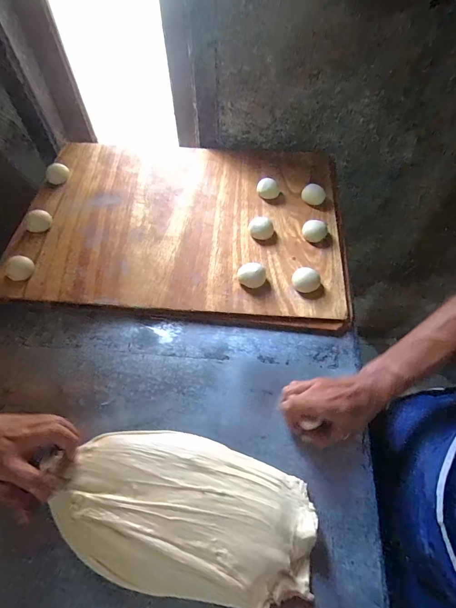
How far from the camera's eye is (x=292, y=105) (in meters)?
0.681

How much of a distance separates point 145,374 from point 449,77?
718 millimetres

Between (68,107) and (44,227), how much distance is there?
0.373m

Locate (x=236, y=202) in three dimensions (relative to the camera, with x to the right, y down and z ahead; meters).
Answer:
(0.017, -0.205, 0.662)

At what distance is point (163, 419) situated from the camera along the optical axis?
18.17 inches

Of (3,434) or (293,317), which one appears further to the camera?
(293,317)

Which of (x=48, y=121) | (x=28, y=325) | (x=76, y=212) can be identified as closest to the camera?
(x=28, y=325)

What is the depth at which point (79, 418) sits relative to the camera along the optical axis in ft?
1.506

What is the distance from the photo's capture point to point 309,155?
78.6 cm

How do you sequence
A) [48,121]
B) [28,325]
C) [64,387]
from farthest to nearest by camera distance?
[48,121] > [28,325] > [64,387]

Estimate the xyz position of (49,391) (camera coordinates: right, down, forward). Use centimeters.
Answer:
(-26.2, 12.9, 48.3)

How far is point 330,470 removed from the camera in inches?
16.83

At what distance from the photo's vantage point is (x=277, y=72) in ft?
2.062

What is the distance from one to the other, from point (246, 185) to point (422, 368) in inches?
18.78

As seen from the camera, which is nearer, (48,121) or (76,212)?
(76,212)

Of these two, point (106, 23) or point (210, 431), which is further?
point (106, 23)

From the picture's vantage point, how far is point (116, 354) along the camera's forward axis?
51.1 cm

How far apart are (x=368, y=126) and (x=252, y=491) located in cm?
72.9

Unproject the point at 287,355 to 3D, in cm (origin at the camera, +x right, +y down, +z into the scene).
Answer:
(9.2, 8.0, 50.8)

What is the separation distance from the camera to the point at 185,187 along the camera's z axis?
2.276 feet

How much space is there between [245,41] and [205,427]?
2.215ft

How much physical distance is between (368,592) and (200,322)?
1.283 feet

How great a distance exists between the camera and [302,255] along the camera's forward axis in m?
0.586
